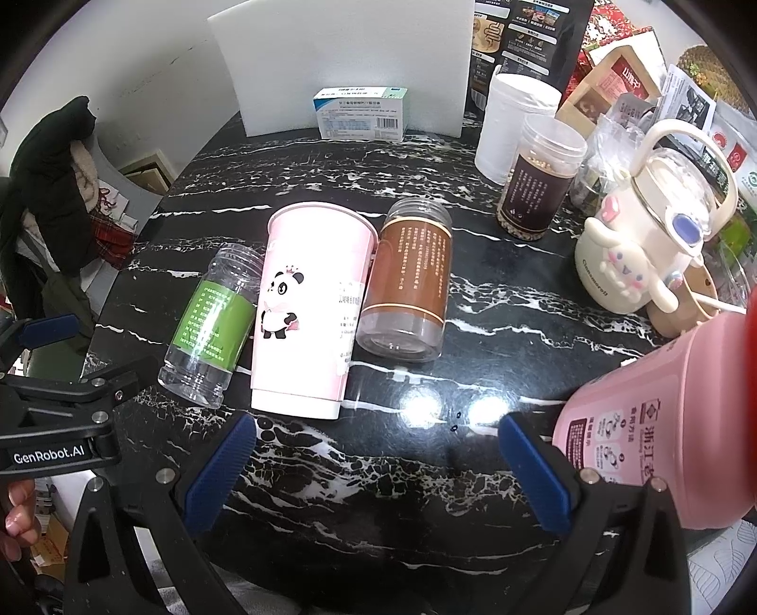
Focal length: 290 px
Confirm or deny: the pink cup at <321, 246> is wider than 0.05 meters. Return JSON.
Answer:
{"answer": true}
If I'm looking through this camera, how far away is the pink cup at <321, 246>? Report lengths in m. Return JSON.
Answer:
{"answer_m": 0.179}
